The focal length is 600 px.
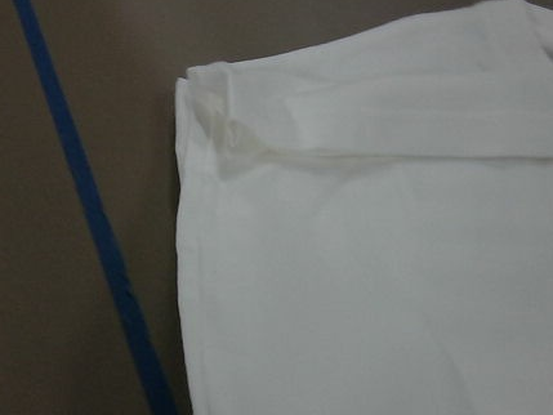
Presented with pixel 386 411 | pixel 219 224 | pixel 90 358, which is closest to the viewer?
pixel 386 411

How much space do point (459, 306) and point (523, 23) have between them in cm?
18.7

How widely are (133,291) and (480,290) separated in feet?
0.497

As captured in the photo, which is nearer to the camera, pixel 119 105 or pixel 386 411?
pixel 386 411

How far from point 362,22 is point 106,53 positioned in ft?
0.495

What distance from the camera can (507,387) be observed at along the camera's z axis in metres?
0.239

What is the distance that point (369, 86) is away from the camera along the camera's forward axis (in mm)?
320

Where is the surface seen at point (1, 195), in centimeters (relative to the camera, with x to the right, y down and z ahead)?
(-13.8, -0.6, 29.5)

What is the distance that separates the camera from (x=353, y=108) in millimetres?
312

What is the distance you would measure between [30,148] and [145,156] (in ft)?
0.204

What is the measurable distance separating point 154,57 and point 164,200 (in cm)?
9.9

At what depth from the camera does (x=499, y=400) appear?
0.236 m

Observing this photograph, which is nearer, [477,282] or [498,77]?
[477,282]

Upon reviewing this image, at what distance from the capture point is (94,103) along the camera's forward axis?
32.6 centimetres

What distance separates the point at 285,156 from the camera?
0.976 ft

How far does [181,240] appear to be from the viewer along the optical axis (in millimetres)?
275

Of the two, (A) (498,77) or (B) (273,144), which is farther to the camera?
(A) (498,77)

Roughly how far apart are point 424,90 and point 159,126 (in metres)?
0.140

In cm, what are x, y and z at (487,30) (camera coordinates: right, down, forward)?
(12.0, -10.1, 35.2)

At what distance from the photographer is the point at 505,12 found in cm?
36.0

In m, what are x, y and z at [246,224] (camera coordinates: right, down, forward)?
(-0.014, 0.008, 0.279)

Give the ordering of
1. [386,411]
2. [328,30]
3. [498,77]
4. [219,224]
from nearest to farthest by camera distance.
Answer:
[386,411], [219,224], [498,77], [328,30]

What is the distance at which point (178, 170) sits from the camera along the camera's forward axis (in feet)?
0.992
